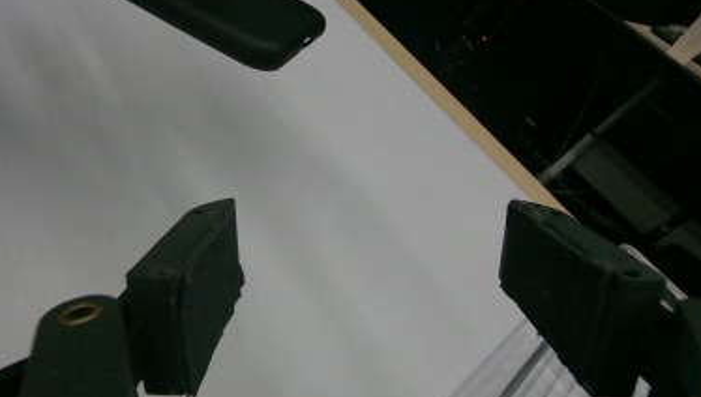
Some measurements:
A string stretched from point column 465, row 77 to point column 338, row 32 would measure 1718 millimetres.
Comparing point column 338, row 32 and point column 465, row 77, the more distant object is point column 465, row 77.
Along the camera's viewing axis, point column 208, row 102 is 298 millimetres out.
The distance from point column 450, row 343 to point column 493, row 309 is 56 millimetres.
